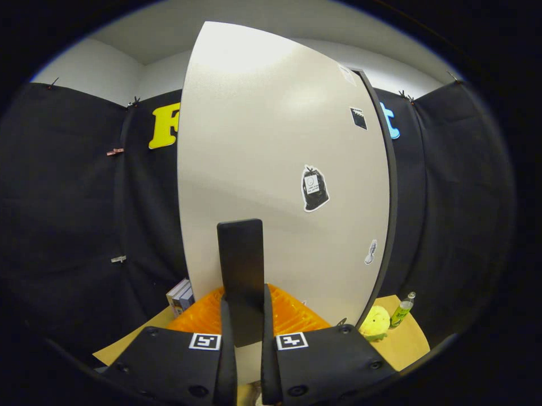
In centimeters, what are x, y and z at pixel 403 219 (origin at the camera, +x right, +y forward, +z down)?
(72.6, 81.7, 8.9)

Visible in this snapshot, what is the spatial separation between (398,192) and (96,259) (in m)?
1.589

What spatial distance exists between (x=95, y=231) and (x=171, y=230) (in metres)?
0.425

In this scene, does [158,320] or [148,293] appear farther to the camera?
[148,293]

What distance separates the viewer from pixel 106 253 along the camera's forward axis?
62.5 cm

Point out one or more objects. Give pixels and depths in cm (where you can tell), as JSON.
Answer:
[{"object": "tan table", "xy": [406, 341]}, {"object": "orange mat", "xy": [300, 317]}, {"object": "yellow plush toy", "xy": [375, 323], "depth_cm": 40.6}]

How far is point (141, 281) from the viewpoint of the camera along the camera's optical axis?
738mm

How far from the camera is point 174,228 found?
2.542 ft

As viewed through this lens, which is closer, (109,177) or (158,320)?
(158,320)

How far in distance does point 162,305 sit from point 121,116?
1317 mm

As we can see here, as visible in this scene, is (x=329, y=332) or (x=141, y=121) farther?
(x=141, y=121)

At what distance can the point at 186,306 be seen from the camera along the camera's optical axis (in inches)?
16.93

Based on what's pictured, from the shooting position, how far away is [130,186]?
2.493ft

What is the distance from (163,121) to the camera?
75.6cm

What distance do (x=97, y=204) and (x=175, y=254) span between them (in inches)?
20.20

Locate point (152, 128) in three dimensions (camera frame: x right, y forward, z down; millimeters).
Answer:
(-608, 758, -464)

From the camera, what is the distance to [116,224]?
71.8 cm

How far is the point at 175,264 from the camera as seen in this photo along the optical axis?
779mm
